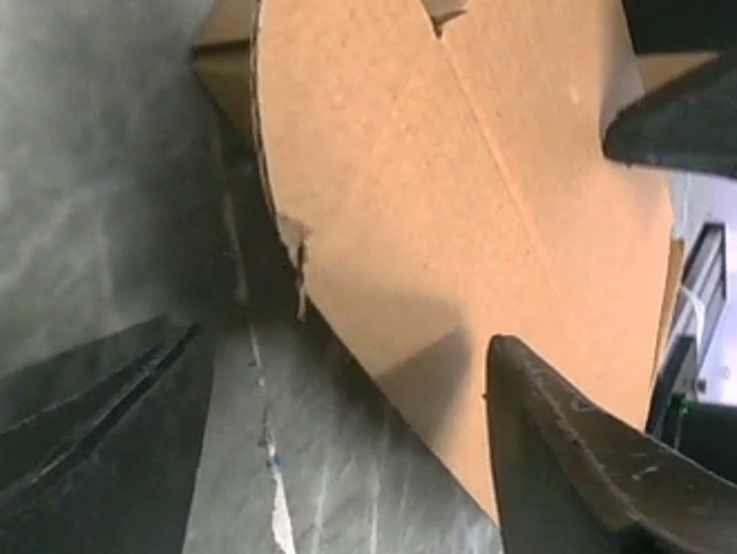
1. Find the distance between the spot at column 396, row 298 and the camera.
That's 0.146 meters.
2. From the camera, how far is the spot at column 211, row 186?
The depth is 0.167 meters.
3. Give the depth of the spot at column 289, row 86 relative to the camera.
About 0.118 meters from the camera.
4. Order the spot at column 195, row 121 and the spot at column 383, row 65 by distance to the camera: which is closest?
The spot at column 383, row 65 is closer to the camera.
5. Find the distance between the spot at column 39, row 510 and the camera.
I'd say 0.075 meters.
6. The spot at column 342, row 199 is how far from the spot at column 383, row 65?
Close to 0.022 meters.
